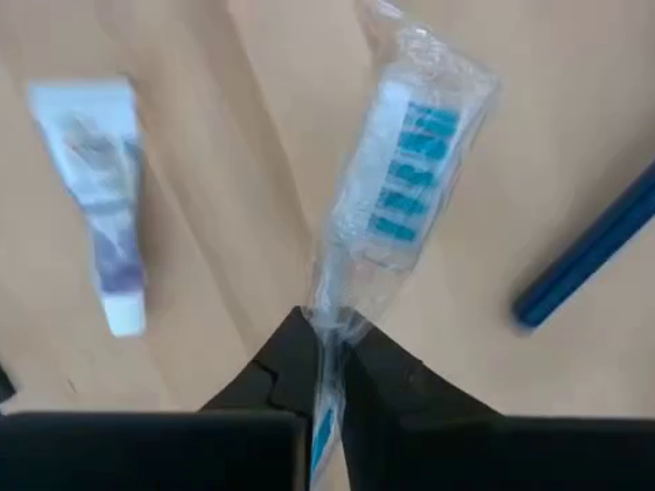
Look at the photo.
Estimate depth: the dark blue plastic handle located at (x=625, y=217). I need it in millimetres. Roughly 157 mm.
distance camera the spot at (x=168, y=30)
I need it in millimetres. Roughly 162 mm.
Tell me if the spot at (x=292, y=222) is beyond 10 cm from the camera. Yes.
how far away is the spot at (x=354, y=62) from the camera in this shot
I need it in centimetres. Roughly 15.8 cm.
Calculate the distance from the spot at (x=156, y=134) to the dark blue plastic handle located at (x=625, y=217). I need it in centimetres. Roughly 17.3 cm.
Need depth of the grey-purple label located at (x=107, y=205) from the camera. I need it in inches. Roughly 6.4 in.
